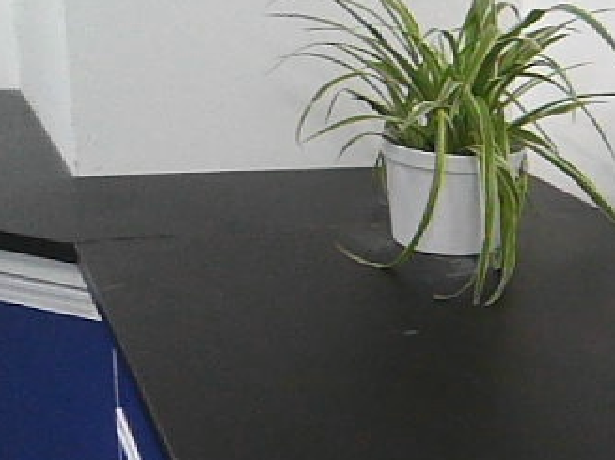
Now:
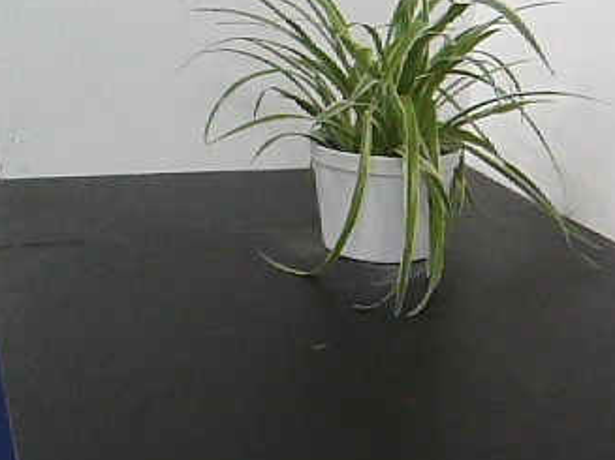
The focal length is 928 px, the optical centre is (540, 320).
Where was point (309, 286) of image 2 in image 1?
[386, 278]
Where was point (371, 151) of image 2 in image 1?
[445, 149]
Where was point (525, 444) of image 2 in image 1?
[614, 421]
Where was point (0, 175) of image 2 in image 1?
[75, 173]
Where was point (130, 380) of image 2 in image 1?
[244, 362]
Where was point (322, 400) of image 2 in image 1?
[422, 381]
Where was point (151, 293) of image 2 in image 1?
[245, 284]
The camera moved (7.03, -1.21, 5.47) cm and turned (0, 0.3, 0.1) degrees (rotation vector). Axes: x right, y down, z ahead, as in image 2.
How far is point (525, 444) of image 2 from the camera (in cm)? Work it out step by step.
Match in image 1: (614, 421)
Lens distortion: small
Without the rotation = (614, 421) rotated by (0, -0.3, -0.1) degrees = (609, 421)
Disparity in x = 609 - 525 = 84 px
Pixels from centre = 609 - 540 = 69 px
Depth = (focal length * move right - pixels from centre * move ahead) / disparity = (928 * 7.03 - 69 * 5.47) / 84 = (6523.84 - 377.43) / 84 = 6146.41 / 84 = 73.2 cm
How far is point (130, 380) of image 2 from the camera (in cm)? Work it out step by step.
Match in image 1: (244, 362)
Lens distortion: small
Without the rotation = (244, 362) rotated by (0, -0.3, -0.1) degrees = (239, 363)
Disparity in x = 239 - 130 = 109 px
Pixels from centre = 239 - 540 = -301 px
Depth = (focal length * move right - pixels from centre * move ahead) / disparity = (928 * 7.03 - (-301) * 5.47) / 109 = (6523.84 - (-1646.47)) / 109 = 8170.31 / 109 = 75.0 cm
